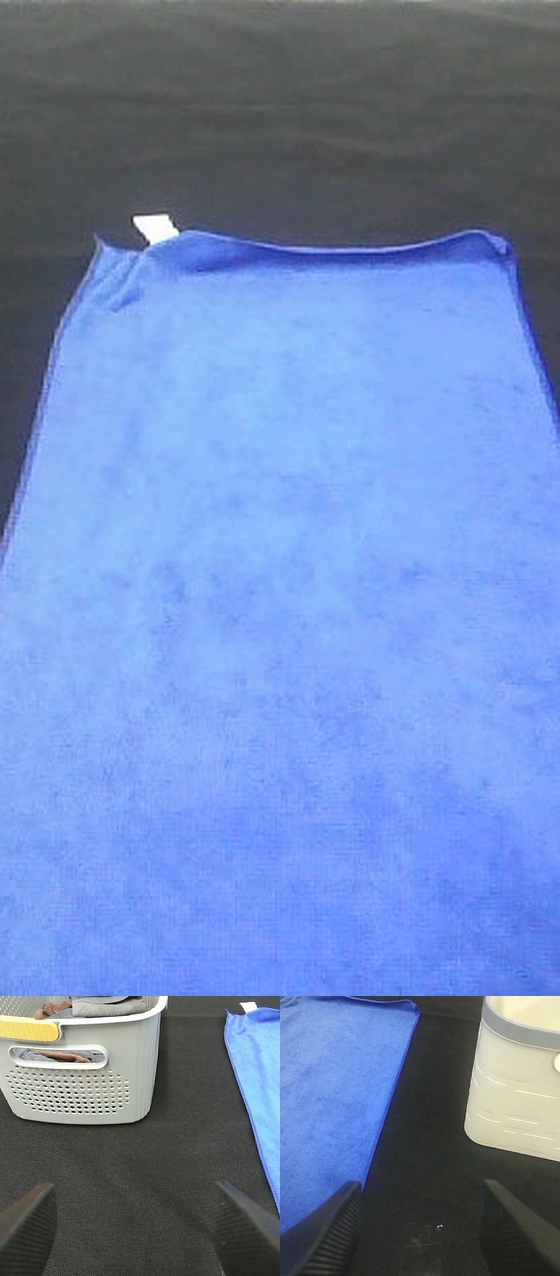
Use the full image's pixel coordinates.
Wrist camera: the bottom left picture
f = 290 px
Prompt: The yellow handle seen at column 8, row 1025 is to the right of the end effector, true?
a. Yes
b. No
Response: b

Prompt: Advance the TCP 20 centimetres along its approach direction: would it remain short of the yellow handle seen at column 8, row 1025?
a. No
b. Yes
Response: b

